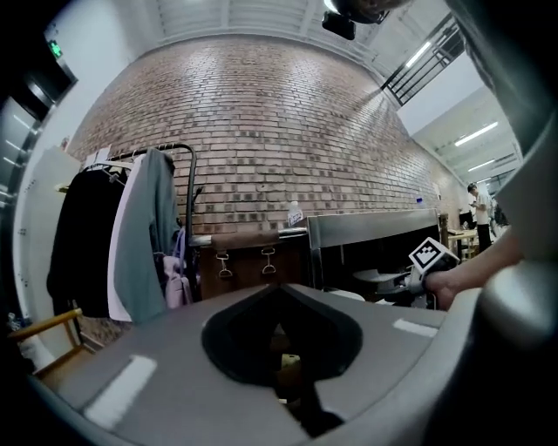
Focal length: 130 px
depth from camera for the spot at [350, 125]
Somewhere near 112.0cm.
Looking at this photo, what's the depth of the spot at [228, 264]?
29.2cm, roughly.
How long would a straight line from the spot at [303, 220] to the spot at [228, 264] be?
Just about 21.1cm.
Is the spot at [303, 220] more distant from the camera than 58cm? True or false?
False
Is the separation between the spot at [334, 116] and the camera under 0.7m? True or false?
False
